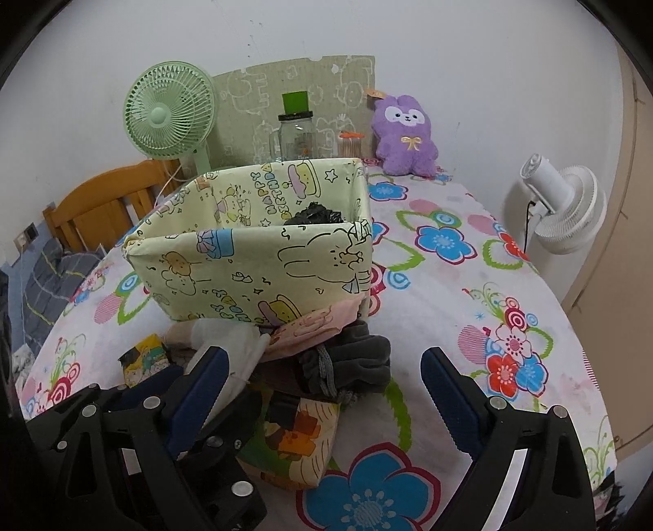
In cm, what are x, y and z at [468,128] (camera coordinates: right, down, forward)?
(38.6, -40.7, 50.1)

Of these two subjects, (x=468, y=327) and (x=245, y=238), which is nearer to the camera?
(x=245, y=238)

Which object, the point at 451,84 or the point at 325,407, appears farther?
the point at 451,84

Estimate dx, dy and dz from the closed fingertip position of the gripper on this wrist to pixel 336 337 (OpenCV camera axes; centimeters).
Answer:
(0.6, 0.0, 2.8)

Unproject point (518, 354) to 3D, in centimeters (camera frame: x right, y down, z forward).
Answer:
(16.6, 6.4, 16.1)

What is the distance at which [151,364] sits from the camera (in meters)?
0.153

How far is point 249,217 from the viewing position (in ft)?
0.967

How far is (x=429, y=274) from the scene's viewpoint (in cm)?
24.4

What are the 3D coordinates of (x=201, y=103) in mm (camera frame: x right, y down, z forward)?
(-226, -323, 333)

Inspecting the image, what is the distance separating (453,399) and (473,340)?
0.418 ft

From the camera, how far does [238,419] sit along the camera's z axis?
0.102 metres

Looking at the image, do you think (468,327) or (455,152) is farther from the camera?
(455,152)

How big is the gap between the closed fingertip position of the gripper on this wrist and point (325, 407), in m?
0.038

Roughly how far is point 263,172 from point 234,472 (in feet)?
0.899

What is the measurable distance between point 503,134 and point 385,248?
615 mm

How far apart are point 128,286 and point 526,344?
47.2 centimetres

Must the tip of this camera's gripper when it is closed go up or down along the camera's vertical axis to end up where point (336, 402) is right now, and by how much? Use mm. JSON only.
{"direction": "down", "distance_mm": 38}

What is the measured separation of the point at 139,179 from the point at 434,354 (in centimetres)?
85.9

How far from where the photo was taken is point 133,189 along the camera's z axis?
60.1cm

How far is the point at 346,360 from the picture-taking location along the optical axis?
0.480 feet

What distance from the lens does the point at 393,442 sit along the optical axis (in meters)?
0.131

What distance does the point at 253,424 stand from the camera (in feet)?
0.355

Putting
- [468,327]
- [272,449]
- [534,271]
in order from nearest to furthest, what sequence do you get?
[272,449] → [468,327] → [534,271]

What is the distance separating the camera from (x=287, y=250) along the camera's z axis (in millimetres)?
148

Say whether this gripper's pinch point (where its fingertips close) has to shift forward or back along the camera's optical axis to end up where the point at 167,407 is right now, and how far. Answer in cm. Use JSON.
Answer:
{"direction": "back", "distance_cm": 6.5}

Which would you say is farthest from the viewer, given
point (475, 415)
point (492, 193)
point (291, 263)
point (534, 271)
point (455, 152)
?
point (492, 193)

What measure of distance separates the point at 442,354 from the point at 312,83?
631 millimetres
